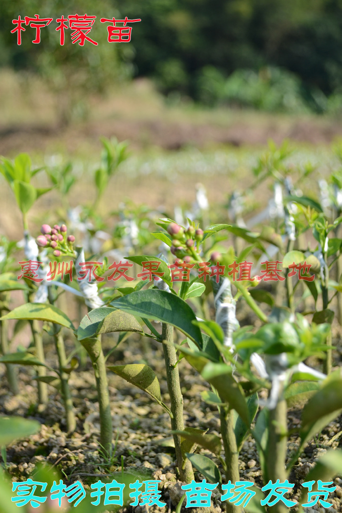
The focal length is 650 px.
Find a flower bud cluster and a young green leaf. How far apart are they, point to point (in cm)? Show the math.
Flower bud cluster: pixel (56, 240), depth ~ 65.5 cm
Young green leaf: pixel (106, 323), depth ~ 62.0 cm
Gap in the image plane ~ 9.6 cm
Depth gap = 65.5 - 62.0 = 3.5 cm
Distance = sqrt(gap in the image plane**2 + depth gap**2) = sqrt(9.6**2 + 3.5**2) = 10.2 cm
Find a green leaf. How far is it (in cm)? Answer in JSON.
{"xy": [162, 310], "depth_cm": 58.3}
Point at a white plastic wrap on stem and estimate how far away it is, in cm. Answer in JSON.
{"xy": [279, 374], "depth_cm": 51.3}
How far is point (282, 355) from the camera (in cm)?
50.6
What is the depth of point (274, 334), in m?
0.496
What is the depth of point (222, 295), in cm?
57.1
